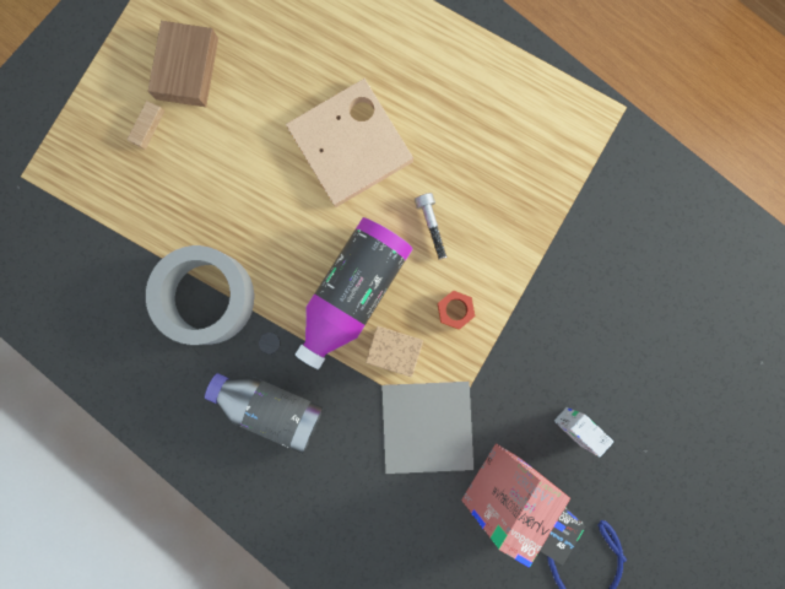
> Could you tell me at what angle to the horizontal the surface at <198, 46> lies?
0°
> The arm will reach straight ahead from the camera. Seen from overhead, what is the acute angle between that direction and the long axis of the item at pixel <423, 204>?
17°
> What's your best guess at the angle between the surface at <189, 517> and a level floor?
90°
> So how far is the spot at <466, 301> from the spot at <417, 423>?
15.0 centimetres
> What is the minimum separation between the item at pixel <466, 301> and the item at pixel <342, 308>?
5.6 centimetres
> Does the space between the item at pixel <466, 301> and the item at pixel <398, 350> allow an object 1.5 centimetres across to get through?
yes
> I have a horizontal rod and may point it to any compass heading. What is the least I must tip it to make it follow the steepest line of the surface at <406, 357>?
0°
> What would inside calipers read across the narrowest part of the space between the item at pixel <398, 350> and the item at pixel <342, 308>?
1.4 centimetres
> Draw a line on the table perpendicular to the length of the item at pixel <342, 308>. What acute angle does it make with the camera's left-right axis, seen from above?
32°
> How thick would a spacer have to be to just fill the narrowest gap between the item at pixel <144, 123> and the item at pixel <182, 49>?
0.8 centimetres
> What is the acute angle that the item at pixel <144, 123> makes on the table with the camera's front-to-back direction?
26°
